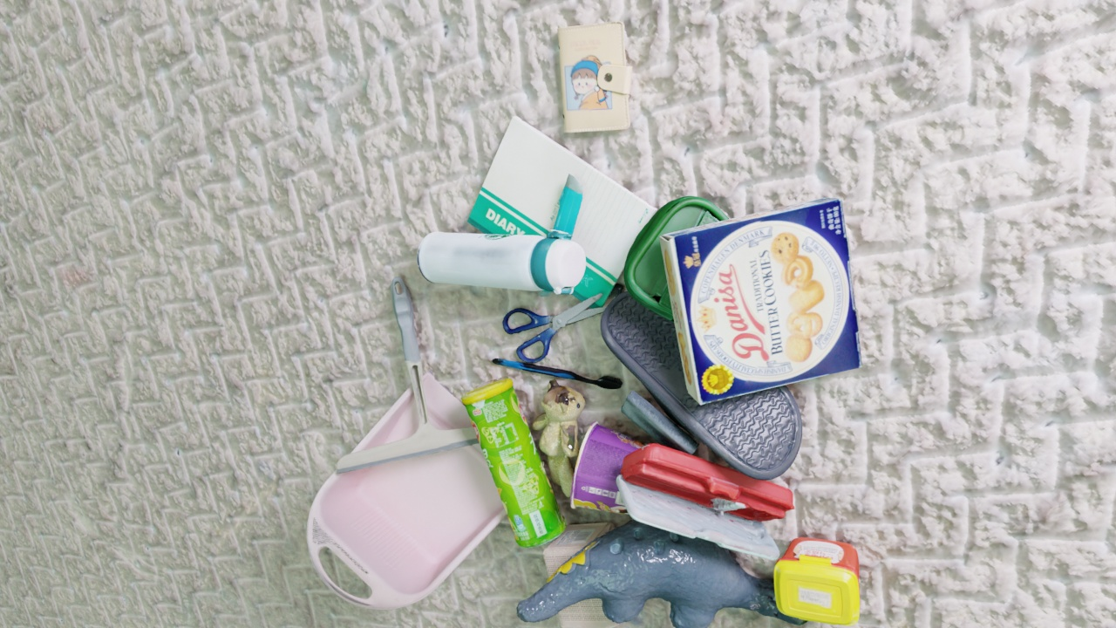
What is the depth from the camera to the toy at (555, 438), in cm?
103.7
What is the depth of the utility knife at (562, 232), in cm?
94.7
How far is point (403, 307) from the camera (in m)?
1.077
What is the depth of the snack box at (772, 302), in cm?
82.4
